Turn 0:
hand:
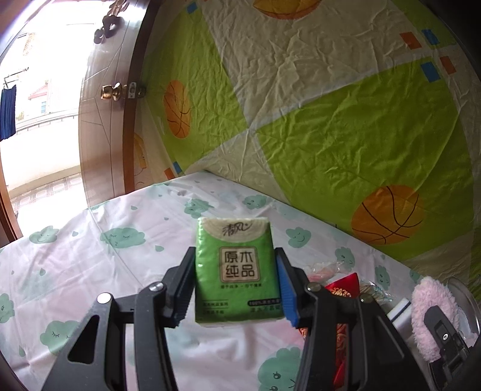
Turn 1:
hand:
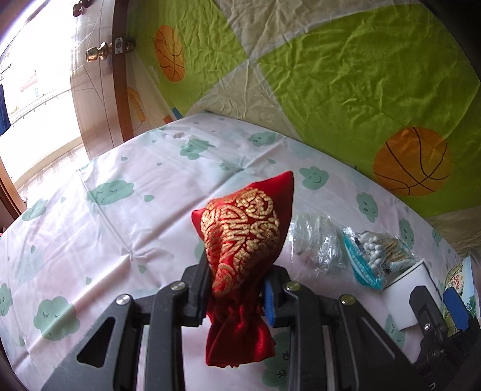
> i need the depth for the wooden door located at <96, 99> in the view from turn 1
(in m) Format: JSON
{"estimate_m": 0.468}
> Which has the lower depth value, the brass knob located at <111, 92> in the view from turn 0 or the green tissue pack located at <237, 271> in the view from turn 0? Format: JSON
{"estimate": "green tissue pack"}
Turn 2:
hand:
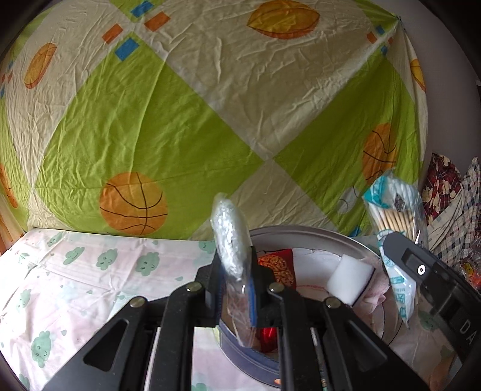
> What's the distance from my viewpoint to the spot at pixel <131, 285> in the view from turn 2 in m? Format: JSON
{"estimate_m": 0.241}
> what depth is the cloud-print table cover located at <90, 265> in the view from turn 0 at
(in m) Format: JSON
{"estimate_m": 0.163}
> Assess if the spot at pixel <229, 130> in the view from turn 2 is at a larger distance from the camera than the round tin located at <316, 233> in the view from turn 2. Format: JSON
{"estimate": false}
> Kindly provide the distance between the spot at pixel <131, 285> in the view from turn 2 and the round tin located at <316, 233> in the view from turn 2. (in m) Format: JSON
{"estimate_m": 0.336}
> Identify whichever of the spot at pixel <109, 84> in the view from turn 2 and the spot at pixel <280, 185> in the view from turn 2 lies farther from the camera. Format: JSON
{"estimate": "spot at pixel <280, 185> in the view from turn 2"}
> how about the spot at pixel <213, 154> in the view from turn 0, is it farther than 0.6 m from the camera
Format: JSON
{"estimate": false}
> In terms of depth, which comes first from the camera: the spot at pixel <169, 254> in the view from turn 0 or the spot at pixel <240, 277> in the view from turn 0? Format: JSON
{"estimate": "spot at pixel <240, 277> in the view from turn 0"}
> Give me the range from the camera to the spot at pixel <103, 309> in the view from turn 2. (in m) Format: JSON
{"estimate_m": 0.184}
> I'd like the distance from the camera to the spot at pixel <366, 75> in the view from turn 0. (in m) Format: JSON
{"estimate_m": 0.182}
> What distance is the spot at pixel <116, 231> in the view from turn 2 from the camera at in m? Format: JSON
{"estimate_m": 0.342}
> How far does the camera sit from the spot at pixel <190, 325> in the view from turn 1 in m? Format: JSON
{"estimate_m": 0.066}
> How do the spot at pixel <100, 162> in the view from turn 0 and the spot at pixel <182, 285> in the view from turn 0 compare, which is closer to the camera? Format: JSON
{"estimate": "spot at pixel <182, 285> in the view from turn 0"}
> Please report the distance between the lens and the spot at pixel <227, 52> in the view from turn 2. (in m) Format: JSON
{"estimate_m": 0.216}
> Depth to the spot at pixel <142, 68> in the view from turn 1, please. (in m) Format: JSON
{"estimate_m": 0.409}
